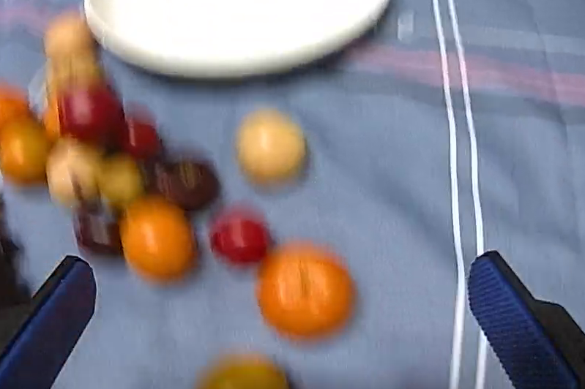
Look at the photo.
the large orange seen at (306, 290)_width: 44 mm
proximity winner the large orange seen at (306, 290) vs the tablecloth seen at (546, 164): The large orange
